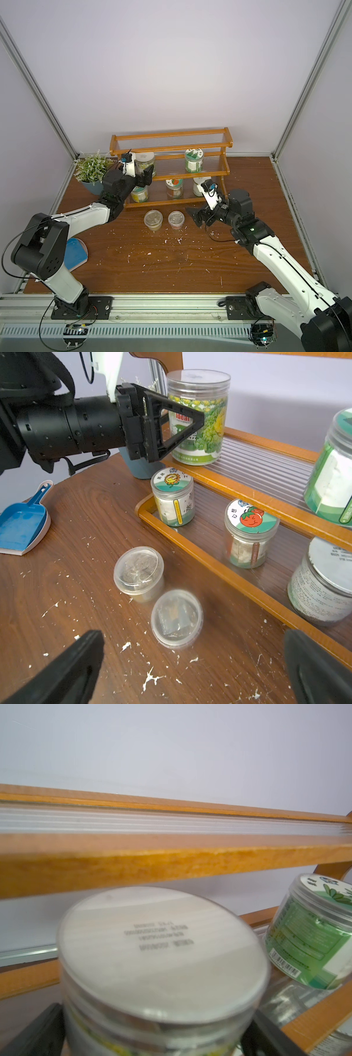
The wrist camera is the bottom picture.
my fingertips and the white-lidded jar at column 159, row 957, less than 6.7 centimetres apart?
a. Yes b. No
a.
